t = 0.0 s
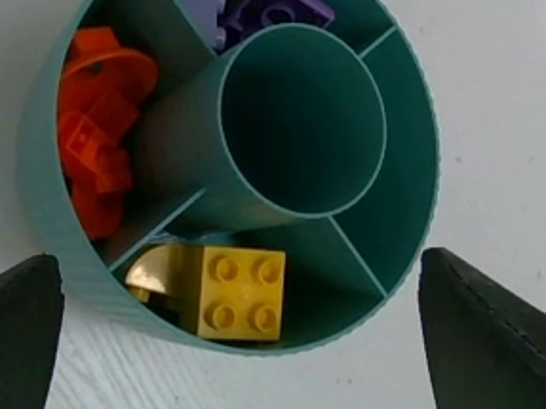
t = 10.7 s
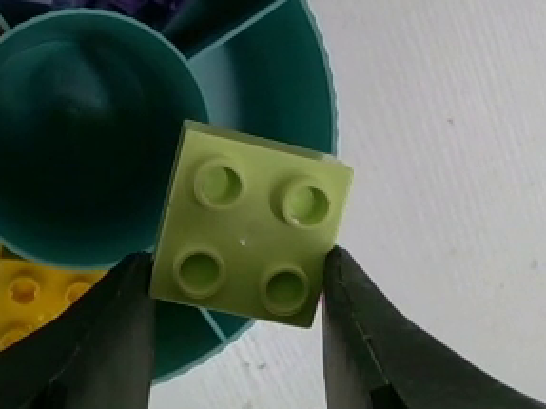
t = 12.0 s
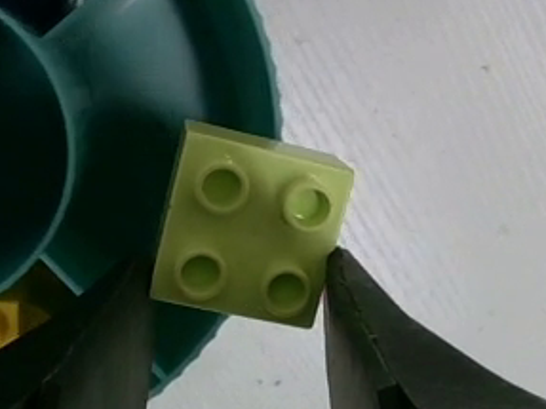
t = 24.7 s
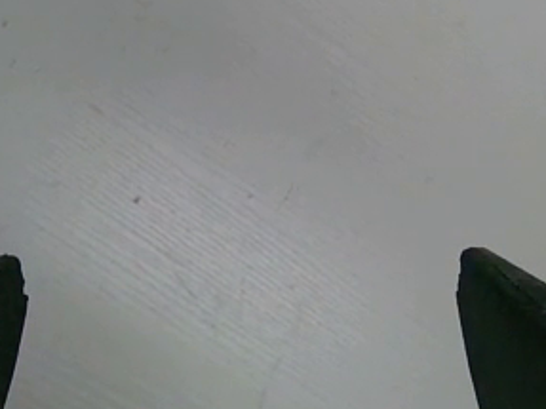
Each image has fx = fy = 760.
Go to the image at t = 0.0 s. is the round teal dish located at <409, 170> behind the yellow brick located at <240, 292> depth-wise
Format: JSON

{"estimate": true}

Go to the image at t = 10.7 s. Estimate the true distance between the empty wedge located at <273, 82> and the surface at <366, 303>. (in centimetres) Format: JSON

{"estimate_cm": 14.8}

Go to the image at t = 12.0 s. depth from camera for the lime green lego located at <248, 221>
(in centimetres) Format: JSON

{"estimate_cm": 13.5}

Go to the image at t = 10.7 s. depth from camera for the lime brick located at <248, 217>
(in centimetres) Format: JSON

{"estimate_cm": 13.6}

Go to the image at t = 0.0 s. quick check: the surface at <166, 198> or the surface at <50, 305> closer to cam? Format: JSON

{"estimate": "surface at <50, 305>"}

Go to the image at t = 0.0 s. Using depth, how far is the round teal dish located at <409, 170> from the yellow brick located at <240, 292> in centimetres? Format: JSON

{"estimate_cm": 8.9}

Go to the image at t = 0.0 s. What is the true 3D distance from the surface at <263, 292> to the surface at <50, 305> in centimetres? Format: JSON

{"estimate_cm": 13.1}

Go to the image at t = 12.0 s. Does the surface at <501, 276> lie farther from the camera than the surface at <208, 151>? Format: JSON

{"estimate": true}

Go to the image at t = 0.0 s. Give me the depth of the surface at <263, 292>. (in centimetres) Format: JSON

{"estimate_cm": 26.6}

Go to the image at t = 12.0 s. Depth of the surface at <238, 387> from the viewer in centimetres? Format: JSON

{"estimate_cm": 27.6}

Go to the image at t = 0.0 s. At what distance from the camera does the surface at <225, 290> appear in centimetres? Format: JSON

{"estimate_cm": 26.0}

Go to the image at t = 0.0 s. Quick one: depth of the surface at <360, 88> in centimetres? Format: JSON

{"estimate_cm": 25.3}

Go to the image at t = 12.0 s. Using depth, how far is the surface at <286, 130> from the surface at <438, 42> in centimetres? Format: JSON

{"estimate_cm": 6.4}

